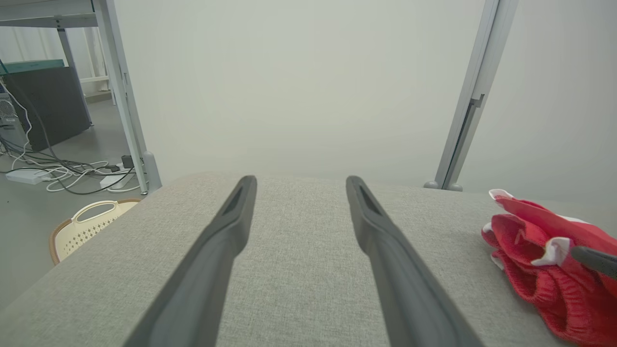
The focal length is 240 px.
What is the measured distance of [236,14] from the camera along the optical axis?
624mm

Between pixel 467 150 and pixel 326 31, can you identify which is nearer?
pixel 326 31

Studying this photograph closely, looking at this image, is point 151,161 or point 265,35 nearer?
point 265,35

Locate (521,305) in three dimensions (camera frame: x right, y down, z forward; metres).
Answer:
(0.204, 0.133, 0.215)

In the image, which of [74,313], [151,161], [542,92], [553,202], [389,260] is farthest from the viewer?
[151,161]

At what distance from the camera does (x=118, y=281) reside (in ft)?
0.79

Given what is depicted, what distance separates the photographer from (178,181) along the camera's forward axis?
47.4 cm

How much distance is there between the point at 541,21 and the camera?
51.8 centimetres

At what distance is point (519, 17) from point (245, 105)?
2.397 feet

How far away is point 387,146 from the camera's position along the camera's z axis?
70.7cm

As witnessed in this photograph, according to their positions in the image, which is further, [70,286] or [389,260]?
[70,286]

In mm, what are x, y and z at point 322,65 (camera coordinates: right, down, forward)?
(41, -274, 643)

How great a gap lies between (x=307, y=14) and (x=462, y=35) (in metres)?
0.38

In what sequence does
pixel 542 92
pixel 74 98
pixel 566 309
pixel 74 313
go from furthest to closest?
1. pixel 74 98
2. pixel 542 92
3. pixel 74 313
4. pixel 566 309

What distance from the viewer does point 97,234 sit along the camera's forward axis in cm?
33.0

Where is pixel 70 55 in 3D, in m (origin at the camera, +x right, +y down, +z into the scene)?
(-1.747, -0.815, 1.654)

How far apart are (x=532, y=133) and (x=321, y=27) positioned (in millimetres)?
636

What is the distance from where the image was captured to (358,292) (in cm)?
23.1

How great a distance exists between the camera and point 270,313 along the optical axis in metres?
0.21

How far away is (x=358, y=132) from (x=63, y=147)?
200.2 cm

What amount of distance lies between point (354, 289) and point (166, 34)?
81.3 cm

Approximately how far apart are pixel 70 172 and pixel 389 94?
1.64 m

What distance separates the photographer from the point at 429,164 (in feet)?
2.33
